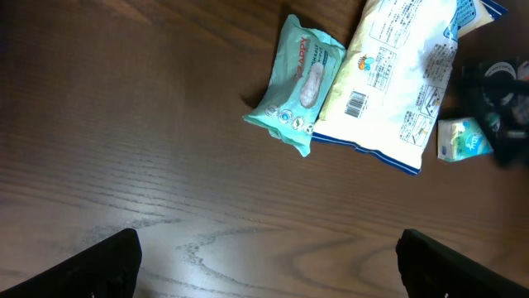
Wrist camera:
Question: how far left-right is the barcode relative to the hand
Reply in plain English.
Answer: Probably 9.1 cm to the right.

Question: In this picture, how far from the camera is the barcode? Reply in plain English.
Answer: Roughly 26.8 cm from the viewpoint.

